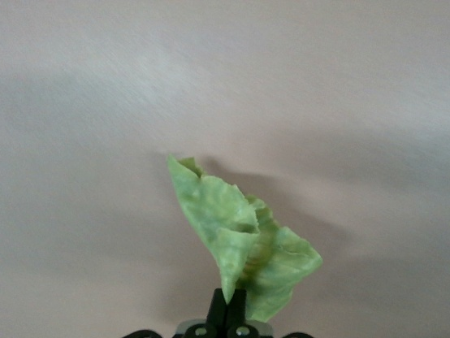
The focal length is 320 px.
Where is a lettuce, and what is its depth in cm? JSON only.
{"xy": [243, 244], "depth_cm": 15.0}
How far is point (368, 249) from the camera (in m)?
0.215
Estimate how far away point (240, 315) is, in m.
0.136
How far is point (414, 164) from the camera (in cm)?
19.9
